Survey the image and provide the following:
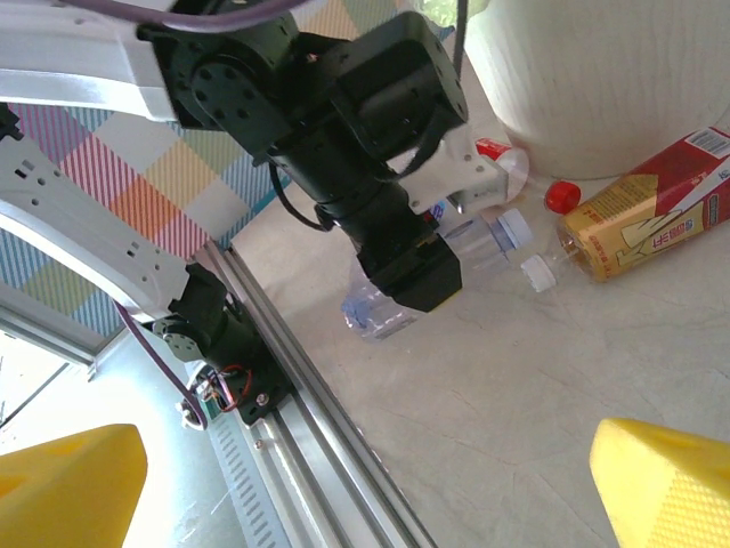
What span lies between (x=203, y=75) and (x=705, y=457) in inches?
9.87

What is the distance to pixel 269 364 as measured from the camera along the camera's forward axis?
53.4cm

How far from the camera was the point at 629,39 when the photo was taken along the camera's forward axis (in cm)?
33.4

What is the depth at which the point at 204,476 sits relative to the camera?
49.9 centimetres

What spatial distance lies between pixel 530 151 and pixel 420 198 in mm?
214

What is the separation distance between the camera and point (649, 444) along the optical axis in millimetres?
76

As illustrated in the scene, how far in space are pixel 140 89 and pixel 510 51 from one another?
0.29 meters

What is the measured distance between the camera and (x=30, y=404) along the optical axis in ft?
2.66

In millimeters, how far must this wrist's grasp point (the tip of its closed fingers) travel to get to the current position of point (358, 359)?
393

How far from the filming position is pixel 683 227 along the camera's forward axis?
348mm

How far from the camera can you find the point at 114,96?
25.7 cm

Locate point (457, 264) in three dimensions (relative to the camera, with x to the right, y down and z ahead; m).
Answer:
(0.076, -0.009, 0.346)

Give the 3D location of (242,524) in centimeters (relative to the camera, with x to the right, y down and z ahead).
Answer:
(-11.6, 24.5, 43.8)

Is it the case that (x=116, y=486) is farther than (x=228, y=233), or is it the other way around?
(x=228, y=233)

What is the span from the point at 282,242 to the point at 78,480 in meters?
0.62

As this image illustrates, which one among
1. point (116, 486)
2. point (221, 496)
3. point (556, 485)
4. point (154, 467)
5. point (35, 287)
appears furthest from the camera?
point (35, 287)

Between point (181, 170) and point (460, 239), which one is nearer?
point (460, 239)

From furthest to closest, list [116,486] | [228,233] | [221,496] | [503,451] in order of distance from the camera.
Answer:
[228,233] > [221,496] > [503,451] > [116,486]

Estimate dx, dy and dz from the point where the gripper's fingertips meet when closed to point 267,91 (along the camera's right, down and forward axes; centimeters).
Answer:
(-5.1, -13.4, 14.7)

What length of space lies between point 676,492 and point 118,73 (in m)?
0.29

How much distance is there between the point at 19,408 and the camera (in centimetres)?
82.3

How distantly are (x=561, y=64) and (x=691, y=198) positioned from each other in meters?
0.14

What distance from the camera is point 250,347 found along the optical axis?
0.54 metres

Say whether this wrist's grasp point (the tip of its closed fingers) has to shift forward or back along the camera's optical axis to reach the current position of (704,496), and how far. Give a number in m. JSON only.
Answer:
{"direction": "back", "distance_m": 0.028}

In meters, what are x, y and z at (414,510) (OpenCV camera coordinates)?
(0.045, 0.191, 0.363)

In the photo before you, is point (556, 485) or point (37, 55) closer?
point (37, 55)

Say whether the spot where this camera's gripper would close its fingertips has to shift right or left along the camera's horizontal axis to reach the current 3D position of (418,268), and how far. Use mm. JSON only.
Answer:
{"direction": "right", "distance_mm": 43}
